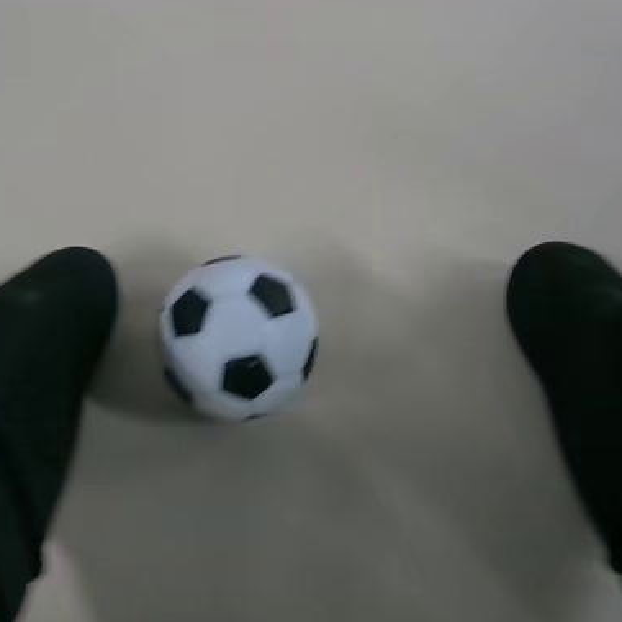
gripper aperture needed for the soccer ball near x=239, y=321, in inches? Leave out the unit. 0.8
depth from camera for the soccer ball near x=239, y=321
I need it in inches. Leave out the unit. 3.2
